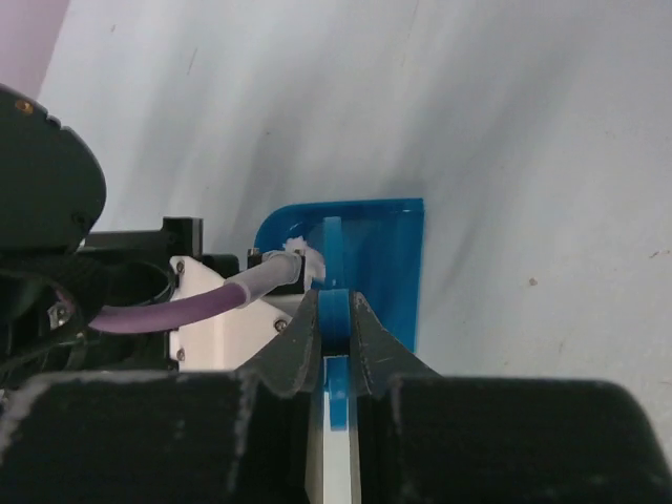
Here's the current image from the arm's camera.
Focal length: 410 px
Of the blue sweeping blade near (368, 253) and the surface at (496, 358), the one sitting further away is the blue sweeping blade near (368, 253).
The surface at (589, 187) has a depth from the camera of twenty-one centimetres.
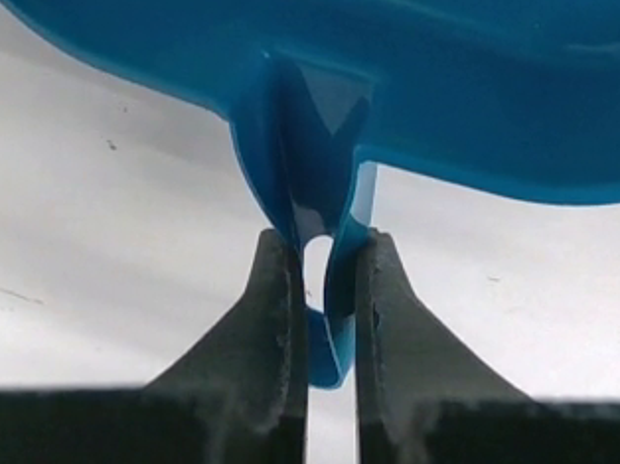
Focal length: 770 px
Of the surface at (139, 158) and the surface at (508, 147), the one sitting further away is the surface at (139, 158).
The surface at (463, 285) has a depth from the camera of nineteen centimetres.
